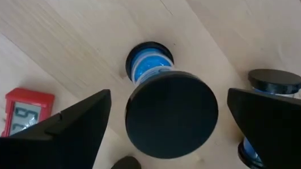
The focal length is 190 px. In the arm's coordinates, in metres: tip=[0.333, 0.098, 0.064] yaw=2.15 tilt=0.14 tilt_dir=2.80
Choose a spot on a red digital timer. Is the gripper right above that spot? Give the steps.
Red digital timer: pixel (28, 110)
Spot straight below the gripper: (172, 98)
Offset right in the picture: about -0.119 m
Offset up in the picture: about -0.036 m
Picture right, in the arm's axes = (cos(yaw), sin(yaw)) = (cos(2.15), sin(2.15)) = (-0.547, 0.837)
Picture up, in the arm's axes = (-sin(yaw), cos(yaw)) = (-0.837, -0.547)
Move = offset right * picture right + offset up * picture up = -0.119 * (-0.547, 0.837) + (-0.036) * (-0.837, -0.547) = (0.095, -0.080) m
Target = tip + move = (0.333, 0.098) + (0.095, -0.080) = (0.428, 0.018) m
Length of the move = sqrt(0.095^2 + (-0.080)^2) = 0.124 m
Lined up (within 0.02 m)? 0.124 >= 0.02, so no
